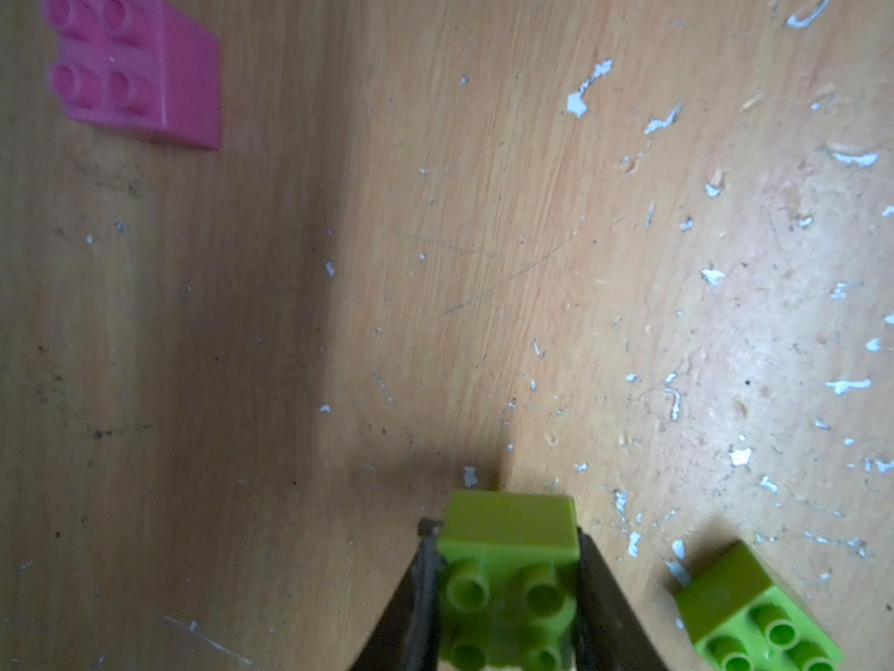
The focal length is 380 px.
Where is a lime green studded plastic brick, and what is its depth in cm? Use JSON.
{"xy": [507, 539], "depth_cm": 8.0}
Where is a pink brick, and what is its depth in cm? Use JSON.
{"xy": [135, 73], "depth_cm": 10.1}
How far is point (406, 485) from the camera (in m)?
0.135
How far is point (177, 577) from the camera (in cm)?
15.2
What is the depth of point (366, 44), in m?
0.112
